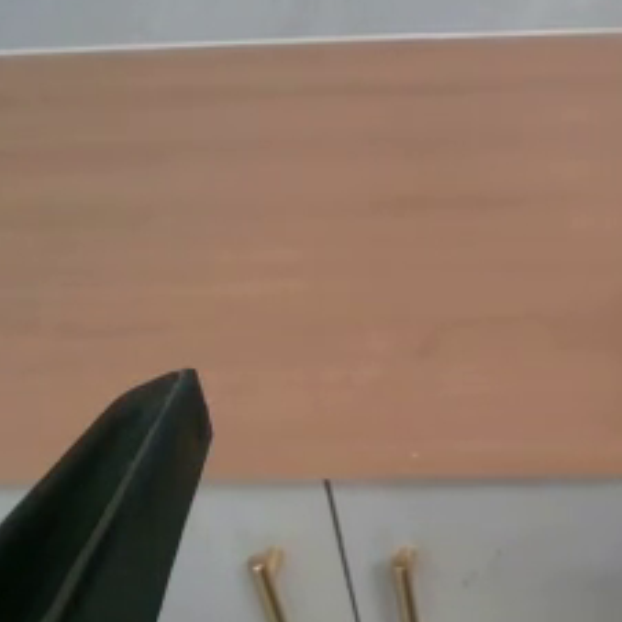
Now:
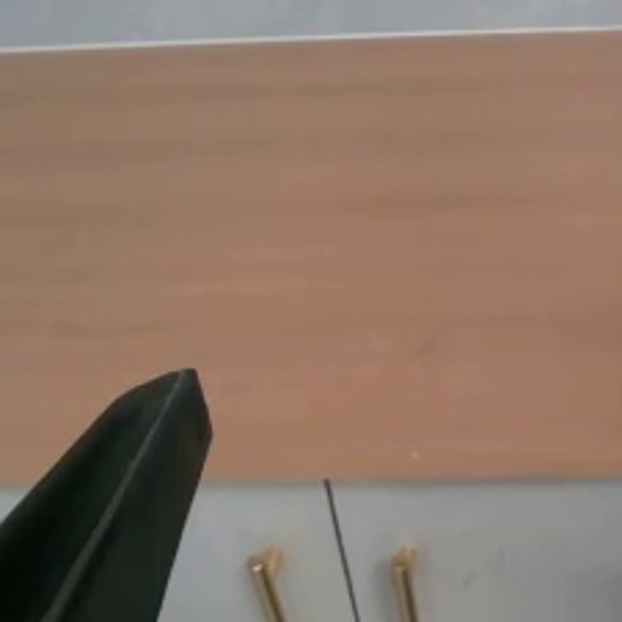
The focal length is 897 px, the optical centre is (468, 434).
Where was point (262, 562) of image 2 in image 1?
[263, 562]
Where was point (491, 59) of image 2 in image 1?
[491, 61]
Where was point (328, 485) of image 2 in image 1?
[328, 486]
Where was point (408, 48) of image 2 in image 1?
[408, 50]
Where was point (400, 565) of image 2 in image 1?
[400, 565]
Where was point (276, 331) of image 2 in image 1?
[276, 332]
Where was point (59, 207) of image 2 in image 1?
[59, 209]
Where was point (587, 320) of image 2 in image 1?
[586, 321]
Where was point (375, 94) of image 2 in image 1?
[375, 96]
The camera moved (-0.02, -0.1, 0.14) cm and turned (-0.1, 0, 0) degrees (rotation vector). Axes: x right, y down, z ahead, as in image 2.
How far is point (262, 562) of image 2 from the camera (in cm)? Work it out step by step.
Same point in image 1: (263, 562)
Lens distortion: small
Without the rotation = (263, 562) rotated by (0.1, 0, 0) degrees = (263, 560)
Disparity in y = 560 − 562 = -2 px, too small to triangulate
Depth ≈ 50.9 cm
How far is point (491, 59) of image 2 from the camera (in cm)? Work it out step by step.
Same point in image 1: (491, 61)
Lens distortion: small
Without the rotation = (491, 61) rotated by (0.1, 0, 0) degrees = (491, 59)
Disparity in x = 491 − 491 = 0 px, too small to triangulate
Depth ≈ 85.7 cm
